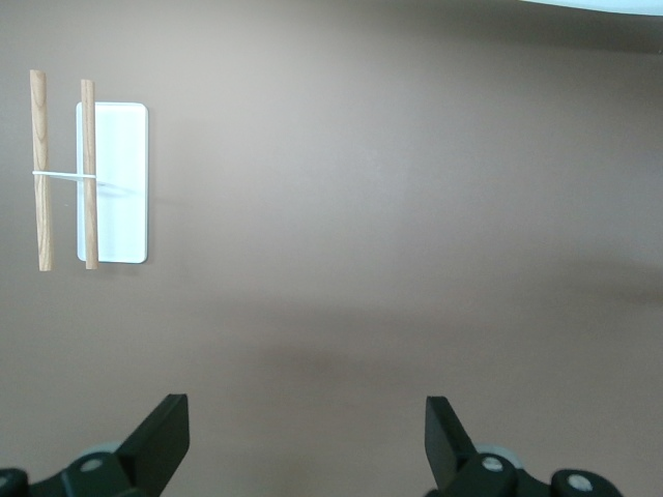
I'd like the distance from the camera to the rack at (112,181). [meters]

approximately 0.600 m

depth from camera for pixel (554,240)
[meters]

approximately 0.588 m

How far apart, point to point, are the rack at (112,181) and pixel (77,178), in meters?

approximately 0.100 m

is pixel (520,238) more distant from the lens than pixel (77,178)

yes

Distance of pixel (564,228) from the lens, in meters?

approximately 0.586 m

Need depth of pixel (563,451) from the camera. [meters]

approximately 0.610 m

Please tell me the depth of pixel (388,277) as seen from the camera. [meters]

approximately 0.600 m

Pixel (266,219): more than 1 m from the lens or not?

no

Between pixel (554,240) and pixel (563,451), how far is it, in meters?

approximately 0.325 m

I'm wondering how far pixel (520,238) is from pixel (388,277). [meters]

approximately 0.203 m

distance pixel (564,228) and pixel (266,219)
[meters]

approximately 0.442 m

